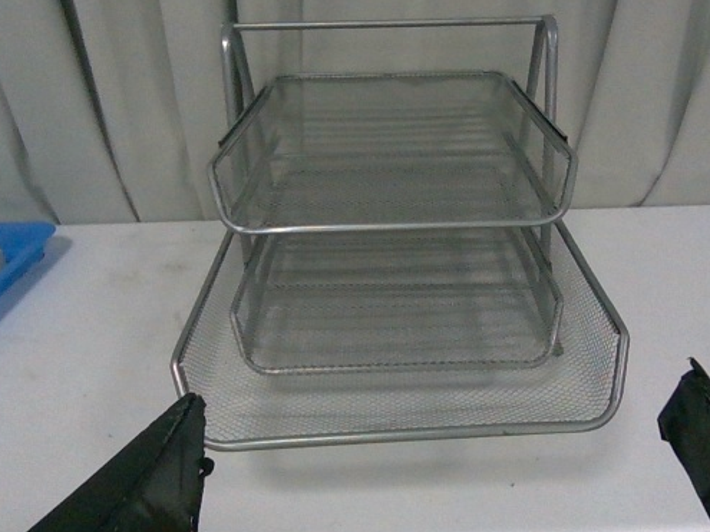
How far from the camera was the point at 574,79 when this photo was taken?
2.129ft

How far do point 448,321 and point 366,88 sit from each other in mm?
294

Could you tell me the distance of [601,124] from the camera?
67.7cm

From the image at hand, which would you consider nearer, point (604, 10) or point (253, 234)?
point (253, 234)

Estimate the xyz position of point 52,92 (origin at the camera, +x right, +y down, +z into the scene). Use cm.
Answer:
(-33.9, -19.5, 64.5)

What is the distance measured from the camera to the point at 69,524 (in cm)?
7.3

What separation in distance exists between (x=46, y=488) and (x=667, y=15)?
2.414 ft

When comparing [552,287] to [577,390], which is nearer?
[577,390]

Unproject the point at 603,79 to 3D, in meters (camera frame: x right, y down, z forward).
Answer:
(0.284, -0.214, 0.643)

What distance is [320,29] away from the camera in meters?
0.626

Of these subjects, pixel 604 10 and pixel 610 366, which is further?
pixel 604 10

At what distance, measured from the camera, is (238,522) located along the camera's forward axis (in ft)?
1.234

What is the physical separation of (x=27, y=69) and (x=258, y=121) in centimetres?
26.9

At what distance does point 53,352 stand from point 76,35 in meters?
0.353

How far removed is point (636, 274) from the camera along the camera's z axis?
0.613 m

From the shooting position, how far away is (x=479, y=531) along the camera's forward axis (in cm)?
36.2

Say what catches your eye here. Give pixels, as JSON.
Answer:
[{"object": "rack", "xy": [390, 224]}]

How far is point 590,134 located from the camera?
2.241ft
